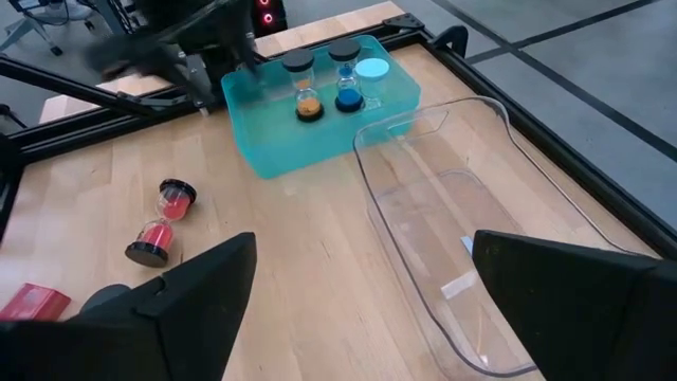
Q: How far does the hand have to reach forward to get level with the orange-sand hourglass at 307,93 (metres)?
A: ~0.441 m
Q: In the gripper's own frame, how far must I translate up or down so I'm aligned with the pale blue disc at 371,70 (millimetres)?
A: Up 42 mm
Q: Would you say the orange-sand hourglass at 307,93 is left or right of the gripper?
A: Left
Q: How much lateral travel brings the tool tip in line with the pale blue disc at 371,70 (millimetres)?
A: Right 34 mm
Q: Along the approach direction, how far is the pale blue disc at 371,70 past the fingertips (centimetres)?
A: ~37.6 cm
